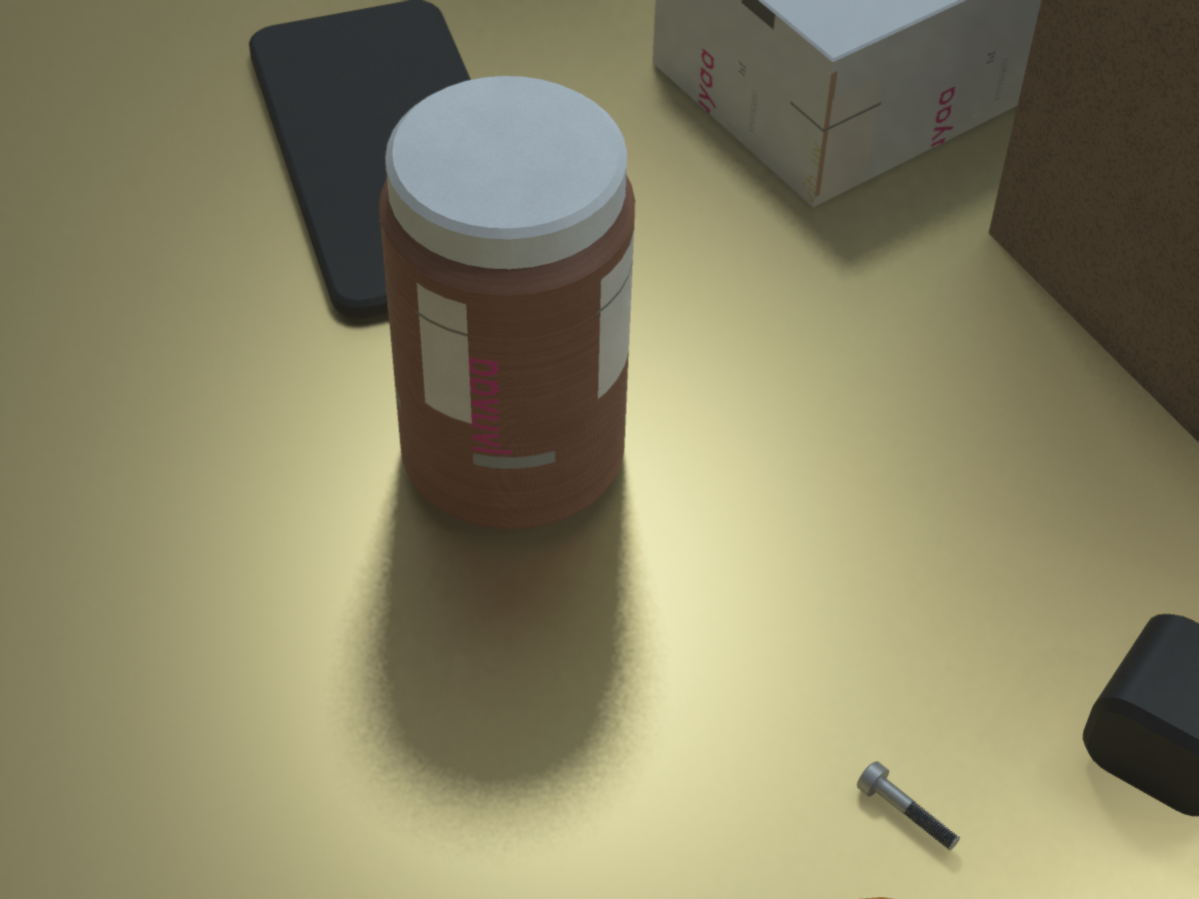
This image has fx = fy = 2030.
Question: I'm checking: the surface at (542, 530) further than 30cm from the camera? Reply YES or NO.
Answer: YES

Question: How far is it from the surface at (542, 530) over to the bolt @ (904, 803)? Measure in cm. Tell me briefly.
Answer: Straight-line distance, the surface at (542, 530) to the bolt @ (904, 803): 14.3cm.

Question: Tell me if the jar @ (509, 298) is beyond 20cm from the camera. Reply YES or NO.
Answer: YES

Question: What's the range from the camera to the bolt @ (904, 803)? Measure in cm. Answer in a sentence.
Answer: The bolt @ (904, 803) is at a depth of 56.2cm.

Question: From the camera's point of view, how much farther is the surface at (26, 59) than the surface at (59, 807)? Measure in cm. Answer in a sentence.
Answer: The surface at (26, 59) is farther from the camera than the surface at (59, 807) by 20.7cm.

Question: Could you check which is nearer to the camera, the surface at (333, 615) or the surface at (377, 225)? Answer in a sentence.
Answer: Weighing the surface at (333, 615) against the surface at (377, 225) for camera distance, the nearer is the surface at (333, 615).

